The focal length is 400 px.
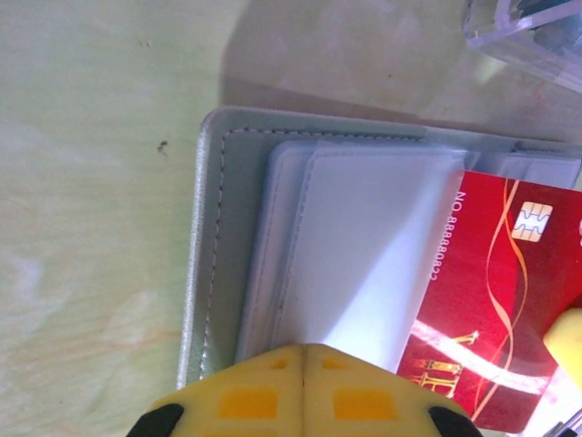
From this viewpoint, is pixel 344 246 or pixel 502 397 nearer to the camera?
pixel 344 246

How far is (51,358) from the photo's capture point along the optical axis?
6.9cm

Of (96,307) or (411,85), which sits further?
(411,85)

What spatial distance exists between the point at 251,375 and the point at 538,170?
0.116 metres

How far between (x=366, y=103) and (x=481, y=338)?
8.4 cm

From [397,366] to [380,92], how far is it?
86 millimetres

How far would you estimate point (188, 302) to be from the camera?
0.257 feet

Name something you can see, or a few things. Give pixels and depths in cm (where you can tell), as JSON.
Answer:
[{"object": "clear plastic box", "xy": [551, 26]}, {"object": "grey card holder", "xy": [218, 236], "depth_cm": 7.2}, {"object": "red credit card", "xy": [510, 277], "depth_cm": 11.4}]

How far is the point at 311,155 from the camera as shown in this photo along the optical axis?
0.073 m

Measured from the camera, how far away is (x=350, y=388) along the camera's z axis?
7.1 cm

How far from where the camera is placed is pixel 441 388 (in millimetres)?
127

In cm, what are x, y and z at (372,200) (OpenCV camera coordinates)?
(1.8, -0.4, 8.7)

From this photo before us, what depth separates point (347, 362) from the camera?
80mm

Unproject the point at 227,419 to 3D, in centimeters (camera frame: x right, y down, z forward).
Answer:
(-1.0, 3.1, 6.1)

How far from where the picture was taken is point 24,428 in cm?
7.1

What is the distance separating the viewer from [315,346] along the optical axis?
88mm

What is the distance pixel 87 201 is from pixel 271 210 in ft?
0.099

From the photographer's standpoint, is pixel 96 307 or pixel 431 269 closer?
pixel 96 307
